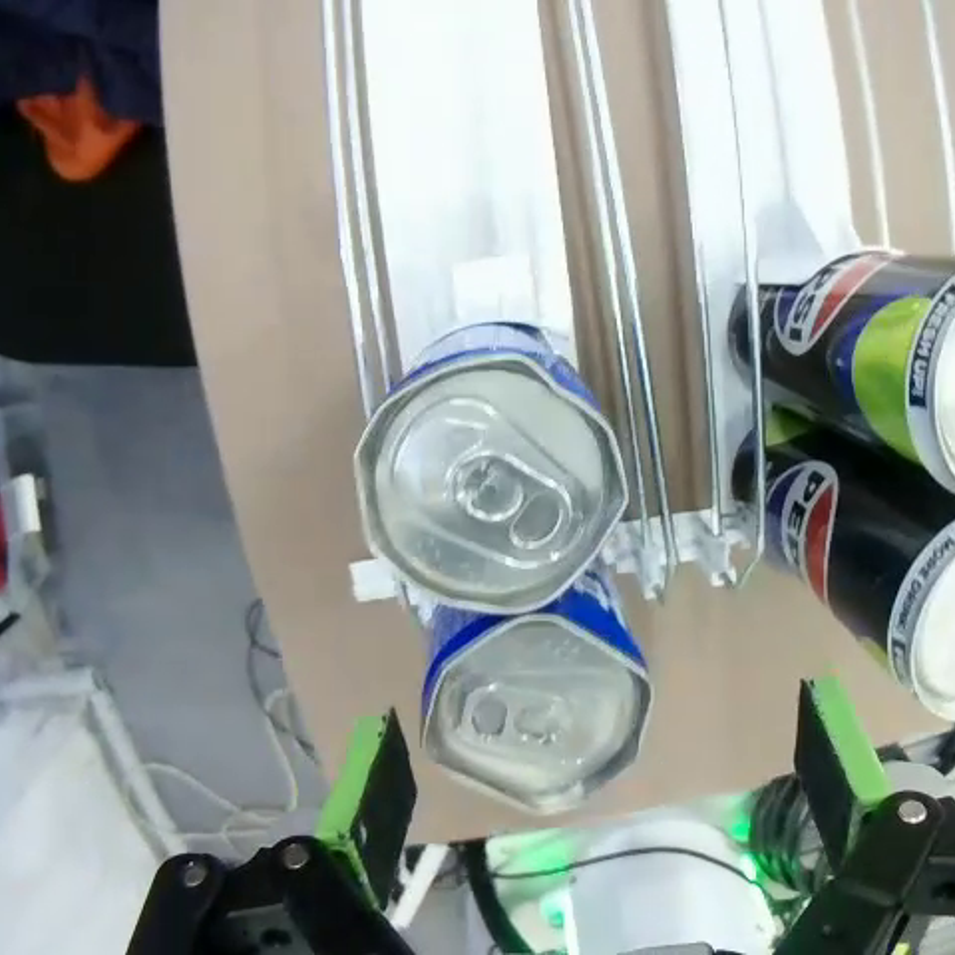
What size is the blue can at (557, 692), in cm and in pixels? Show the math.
Actual span ≈ 5.0 cm
Opposite edges: (423, 725), (645, 672)
Apparent span = √((645 - 423)² + (725 - 672)²) = 228 px
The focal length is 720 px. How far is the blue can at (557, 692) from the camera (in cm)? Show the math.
Distance from the camera = focal length × actual span / apparent span = 720 × 5.0 / 228 = 15.8 cm
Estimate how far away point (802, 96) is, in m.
0.248
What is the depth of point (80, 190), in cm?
64.7
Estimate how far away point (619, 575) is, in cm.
30.4
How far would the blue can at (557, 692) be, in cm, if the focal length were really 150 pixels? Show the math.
Distance from the camera = focal length × actual span / apparent span = 150 × 5.0 / 228 = 3.3 cm
